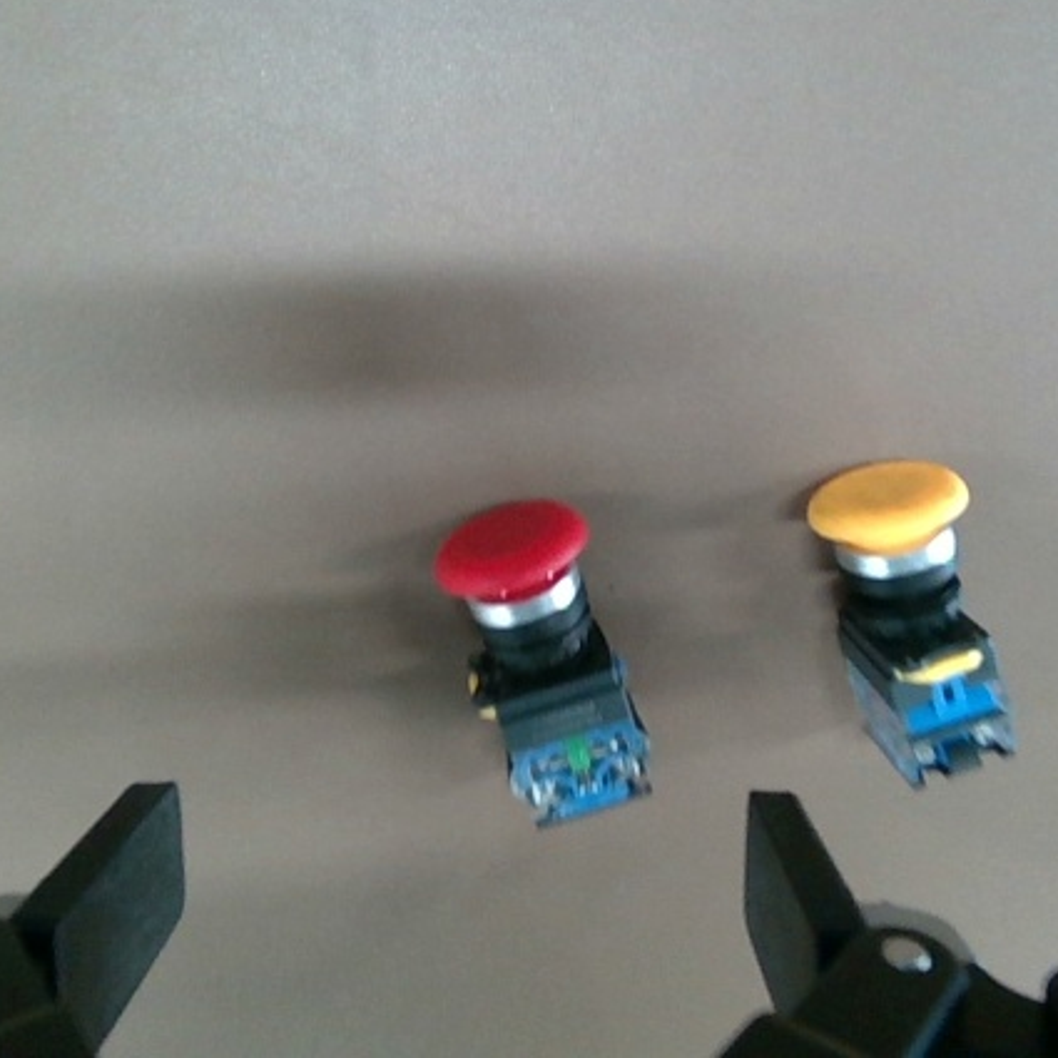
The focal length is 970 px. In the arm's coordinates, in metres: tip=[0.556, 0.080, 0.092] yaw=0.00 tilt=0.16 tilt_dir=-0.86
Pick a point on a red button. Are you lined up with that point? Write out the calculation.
Red button: at (536, 643)
Going straight down, the gripper lands at: (453, 602)
Error right in the image ≈ 0.019 m
Error up in the image ≈ -0.002 m
Image right, in the arm's axes = (cos(yaw), sin(yaw)) = (cos(0.00), sin(0.00)) = (1.000, 0.000)
Image up, in the arm's axes = (-sin(yaw), cos(yaw)) = (0.000, 1.000)
Move = error right × image right + error up × image up = 0.019 × (1.000, 0.000) + (-0.002) × (0.000, 1.000) = (0.019, -0.002) m
New position = tip + move = (0.556, 0.080) + (0.019, -0.002) = (0.575, 0.078) m
Distance to move = √(0.019² + (-0.002)²) = 0.019 m
Lined up (within 0.02 m)? 0.019 < 0.02, so yes
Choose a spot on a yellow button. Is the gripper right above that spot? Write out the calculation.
Yellow button: at (904, 618)
Going straight down, the gripper lands at: (453, 602)
Error right in the image ≈ 0.113 m
Error up in the image ≈ -0.001 m
Image right, in the arm's axes = (cos(yaw), sin(yaw)) = (cos(0.00), sin(0.00)) = (1.000, 0.000)
Image up, in the arm's axes = (-sin(yaw), cos(yaw)) = (0.000, 1.000)
Move = error right × image right + error up × image up = 0.113 × (1.000, 0.000) + (-0.001) × (0.000, 1.000) = (0.113, -0.001) m
New position = tip + move = (0.556, 0.080) + (0.113, -0.001) = (0.669, 0.079) m
Distance to move = √(0.113² + (-0.001)²) = 0.113 m
Lined up (within 0.02 m)? 0.113 ≥ 0.02, so no
